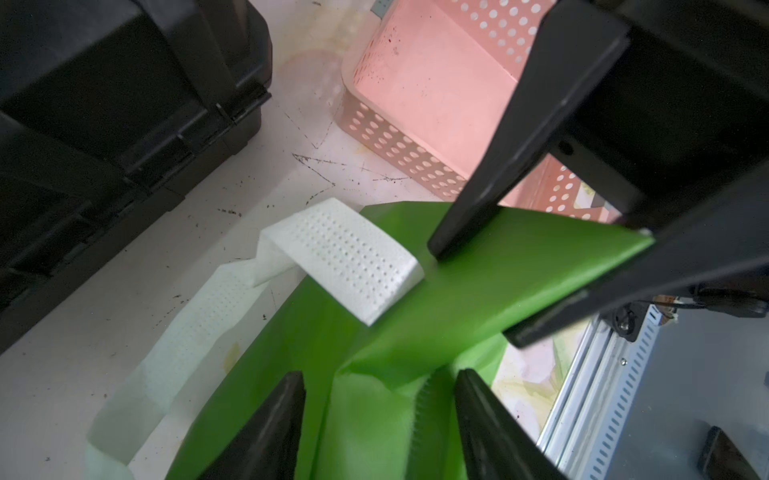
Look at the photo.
Depth estimate for the white strap handle located at x=353, y=259, please.
Estimated at 9 cm.
Need to know: does aligning with the pink perforated basket located at x=433, y=62 require a leftward move of the jaws? Yes or no?
No
Should you shift left or right to be lined up with the black toolbox located at x=134, y=84?
The answer is left.
Please estimate how far the pink perforated basket located at x=433, y=62 lies ahead of the gripper tips along its pointing axis.
31 cm forward.
